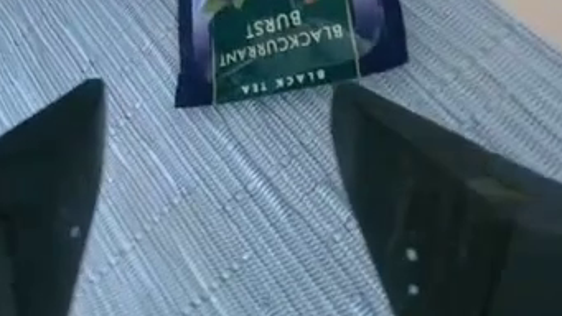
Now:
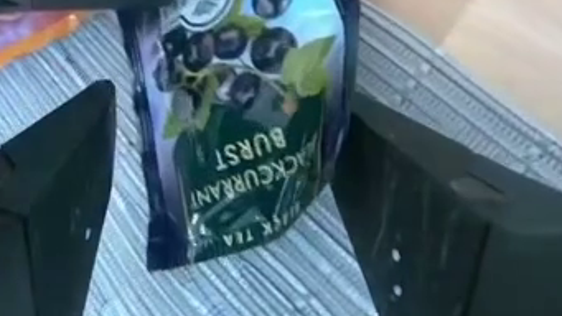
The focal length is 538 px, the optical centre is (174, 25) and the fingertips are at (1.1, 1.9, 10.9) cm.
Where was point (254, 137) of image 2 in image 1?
[278, 16]
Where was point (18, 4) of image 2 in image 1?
out of view
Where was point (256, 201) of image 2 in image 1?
[275, 62]
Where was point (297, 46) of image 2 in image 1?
out of view
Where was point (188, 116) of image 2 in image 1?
out of view
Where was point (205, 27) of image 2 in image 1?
out of view
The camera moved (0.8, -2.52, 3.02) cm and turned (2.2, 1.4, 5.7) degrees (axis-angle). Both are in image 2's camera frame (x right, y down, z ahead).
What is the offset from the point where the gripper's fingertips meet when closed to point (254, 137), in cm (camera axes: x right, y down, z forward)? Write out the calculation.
Match in image 1: (278, 16)
Lens distortion: small
Without the rotation = (278, 16) rotated by (-2.2, -1.4, -5.7) degrees = (264, 27)
Disparity in y = 27 − 137 = -110 px
Pixels from centre = 27 − 25 = 2 px
Depth = (focal length × move down − pixels from centre × move ahead) / disparity = (538 × (-2.52) − 2 × 3.02) / (-110) = (-1355.76 − 6.04) / (-110) = -1361.8 / (-110) = 12.4 cm
Right of the camera = (x − centre x) × depth / focal length = (254 − 174) × 12.4 / 538 = 1.8 cm
Down from the camera = (y − centre y) × depth / focal length = (137 − 25) × 12.4 / 538 = 2.6 cm
Offset = (right, down, depth) − fingertips = (1.8, 2.6, 12.4) − (1.1, 1.9, 10.9) = (0.7, 0.7, 1.5) cm
Between the fingers? maybe
